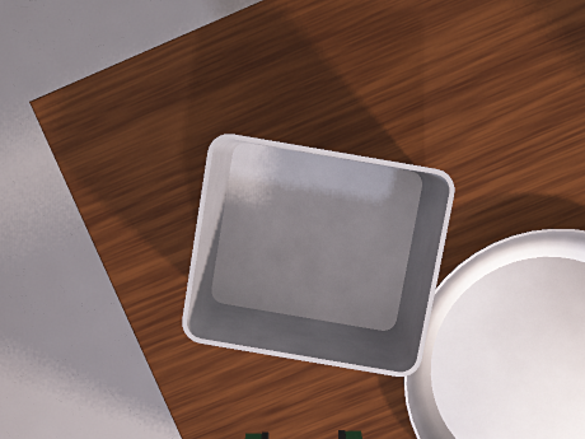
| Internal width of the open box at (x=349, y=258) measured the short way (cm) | 13.8 centimeters |
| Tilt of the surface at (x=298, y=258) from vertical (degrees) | 90° |
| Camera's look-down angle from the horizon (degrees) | 84° |
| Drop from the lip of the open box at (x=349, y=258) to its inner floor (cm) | 10.8 centimeters |
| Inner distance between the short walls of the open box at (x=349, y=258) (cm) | 16.0 centimeters |
